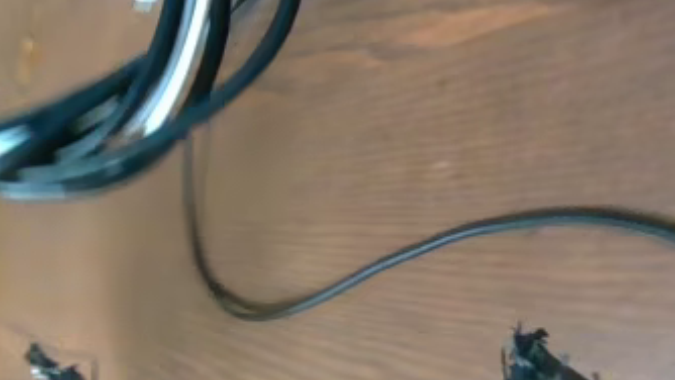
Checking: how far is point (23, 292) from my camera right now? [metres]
0.749

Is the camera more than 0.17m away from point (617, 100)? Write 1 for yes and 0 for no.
1

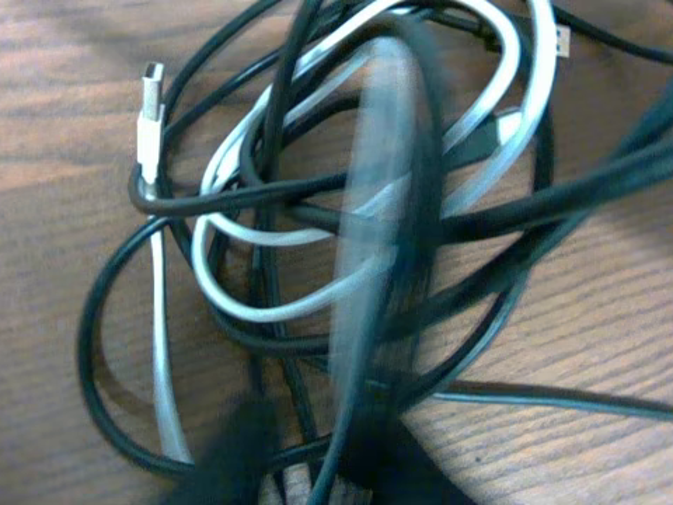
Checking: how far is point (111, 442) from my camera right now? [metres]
0.129

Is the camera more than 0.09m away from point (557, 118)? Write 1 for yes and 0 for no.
1

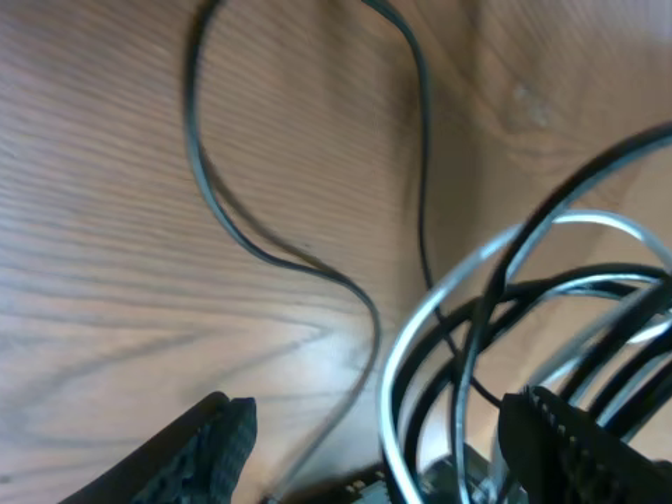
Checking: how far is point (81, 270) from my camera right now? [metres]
0.196

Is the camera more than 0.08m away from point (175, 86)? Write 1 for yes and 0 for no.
1

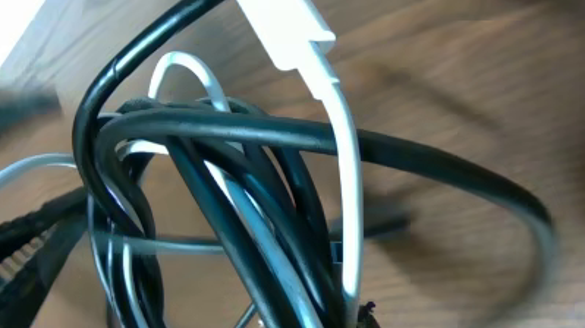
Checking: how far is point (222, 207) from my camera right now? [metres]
0.090

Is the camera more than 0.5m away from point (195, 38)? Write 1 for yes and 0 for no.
0

